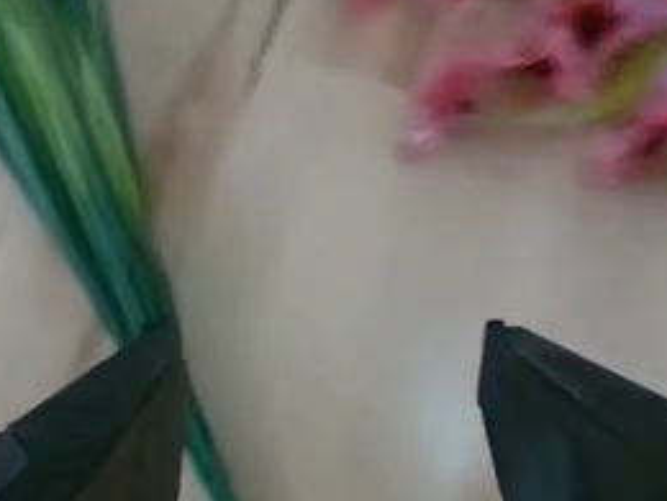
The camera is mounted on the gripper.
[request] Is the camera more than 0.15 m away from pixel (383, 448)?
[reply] Yes.
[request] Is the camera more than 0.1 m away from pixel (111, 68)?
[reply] Yes.
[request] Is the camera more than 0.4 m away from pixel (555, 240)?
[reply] No.
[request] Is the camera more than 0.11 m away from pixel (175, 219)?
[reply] Yes.
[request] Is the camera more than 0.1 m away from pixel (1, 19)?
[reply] Yes.
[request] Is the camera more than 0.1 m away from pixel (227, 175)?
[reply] Yes.
